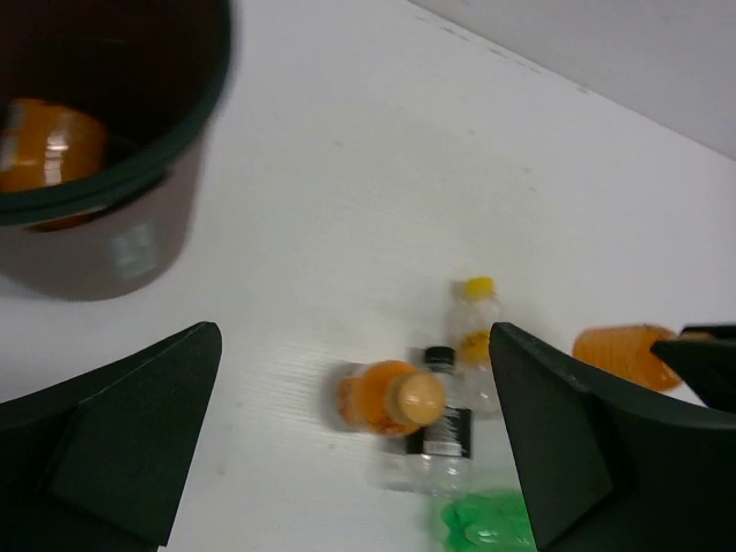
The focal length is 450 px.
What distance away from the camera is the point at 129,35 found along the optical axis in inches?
11.39

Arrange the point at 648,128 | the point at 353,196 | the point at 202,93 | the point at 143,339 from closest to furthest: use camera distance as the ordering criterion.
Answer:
the point at 202,93 → the point at 143,339 → the point at 353,196 → the point at 648,128

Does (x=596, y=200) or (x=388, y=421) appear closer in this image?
(x=388, y=421)

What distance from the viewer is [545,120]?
611 mm

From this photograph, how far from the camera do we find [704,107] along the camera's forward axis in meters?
0.669

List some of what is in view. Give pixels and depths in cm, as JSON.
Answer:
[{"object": "bin", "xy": [116, 246], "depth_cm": 24.2}]

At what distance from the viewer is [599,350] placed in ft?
1.320

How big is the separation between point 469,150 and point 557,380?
0.495 m

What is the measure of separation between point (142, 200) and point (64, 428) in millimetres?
150

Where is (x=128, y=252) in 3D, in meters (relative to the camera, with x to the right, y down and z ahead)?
(-0.143, -0.017, 0.262)

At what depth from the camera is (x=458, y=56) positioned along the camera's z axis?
0.580 metres

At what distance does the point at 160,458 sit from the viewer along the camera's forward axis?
0.360ft

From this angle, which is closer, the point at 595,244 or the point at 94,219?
the point at 94,219

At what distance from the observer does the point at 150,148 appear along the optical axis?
17.0 centimetres

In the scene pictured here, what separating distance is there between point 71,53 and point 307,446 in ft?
1.151

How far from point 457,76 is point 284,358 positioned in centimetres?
41.5

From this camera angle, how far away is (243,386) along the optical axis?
390 mm

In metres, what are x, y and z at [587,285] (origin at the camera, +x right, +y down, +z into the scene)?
(0.273, 0.005, 0.566)
